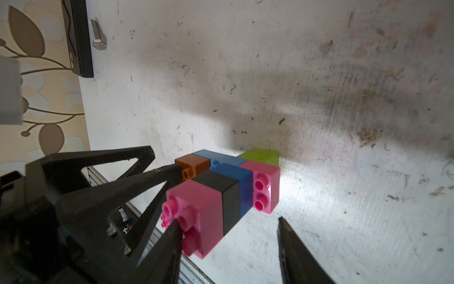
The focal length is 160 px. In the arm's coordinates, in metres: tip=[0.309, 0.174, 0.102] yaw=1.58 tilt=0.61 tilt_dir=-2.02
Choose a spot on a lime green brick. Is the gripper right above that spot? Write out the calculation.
Lime green brick: pixel (259, 155)
Where the gripper would land: (261, 192)
Error right in the image ≈ -0.019 m
Error up in the image ≈ 0.017 m
Image right, in the arm's axes = (cos(yaw), sin(yaw)) = (cos(1.58), sin(1.58)) = (-0.009, 1.000)
Image up, in the arm's axes = (-sin(yaw), cos(yaw)) = (-1.000, -0.009)
Move = error right × image right + error up × image up = -0.019 × (-0.009, 1.000) + 0.017 × (-1.000, -0.009) = (-0.017, -0.019) m
Target = tip + move = (0.309, 0.174) + (-0.017, -0.019) = (0.292, 0.155) m
Distance to move = √((-0.017)² + (-0.019)²) = 0.025 m
Lined up (within 0.02 m)? 0.025 ≥ 0.02, so no
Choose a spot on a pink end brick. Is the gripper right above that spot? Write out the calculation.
Pink end brick: pixel (265, 173)
Where the gripper would land: (261, 192)
Error right in the image ≈ 0.001 m
Error up in the image ≈ 0.015 m
Image right, in the arm's axes = (cos(yaw), sin(yaw)) = (cos(1.58), sin(1.58)) = (-0.009, 1.000)
Image up, in the arm's axes = (-sin(yaw), cos(yaw)) = (-1.000, -0.009)
Move = error right × image right + error up × image up = 0.001 × (-0.009, 1.000) + 0.015 × (-1.000, -0.009) = (-0.015, 0.001) m
Target = tip + move = (0.309, 0.174) + (-0.015, 0.001) = (0.294, 0.175) m
Distance to move = √((-0.015)² + 0.001²) = 0.015 m
Lined up (within 0.02 m)? 0.015 < 0.02, so yes
